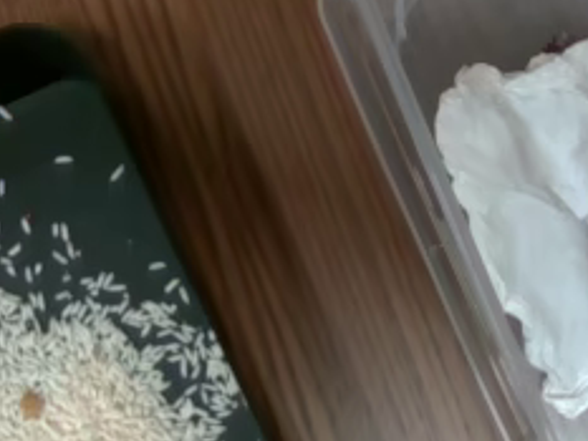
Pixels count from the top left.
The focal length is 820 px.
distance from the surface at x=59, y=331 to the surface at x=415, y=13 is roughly nineteen centimetres
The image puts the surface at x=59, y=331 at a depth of thirty-three centimetres.
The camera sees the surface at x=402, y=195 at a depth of thirty-two centimetres.
